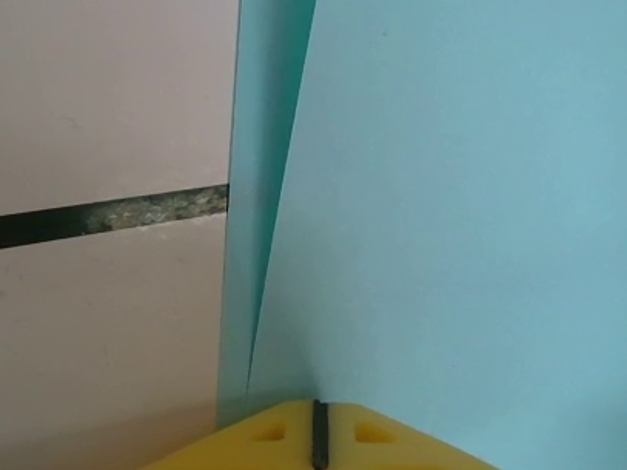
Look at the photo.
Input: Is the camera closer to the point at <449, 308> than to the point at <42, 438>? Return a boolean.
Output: false
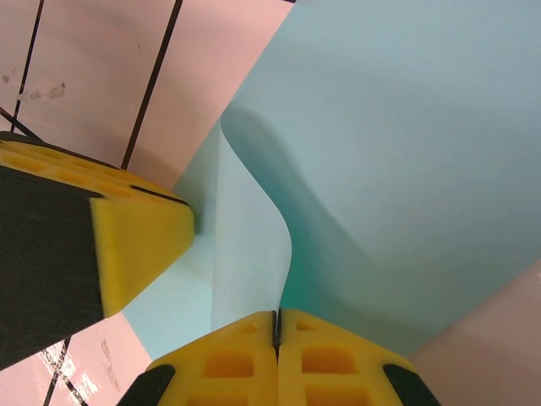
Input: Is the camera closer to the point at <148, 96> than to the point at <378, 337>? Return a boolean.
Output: false
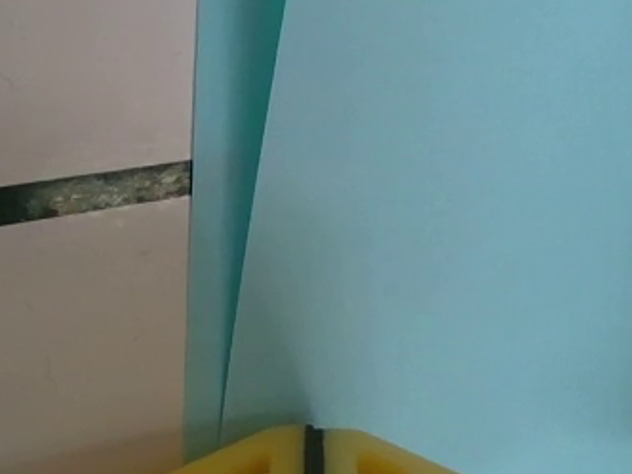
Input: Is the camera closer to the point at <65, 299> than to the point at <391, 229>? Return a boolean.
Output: true
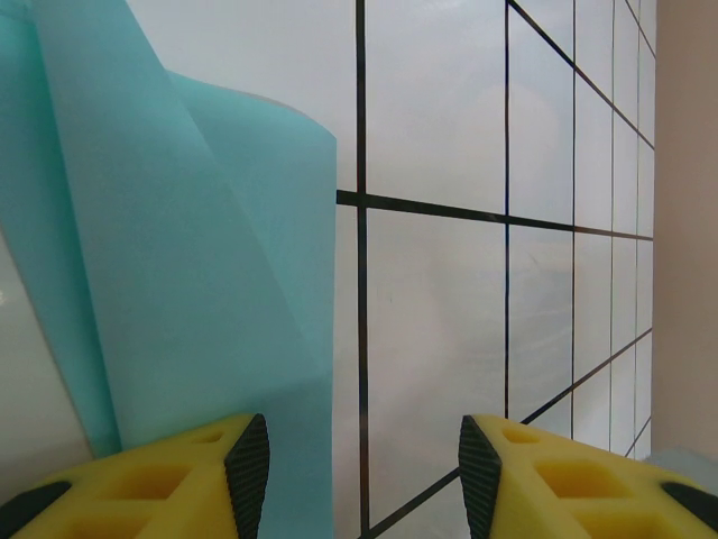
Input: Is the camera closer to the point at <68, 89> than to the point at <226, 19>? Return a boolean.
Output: true
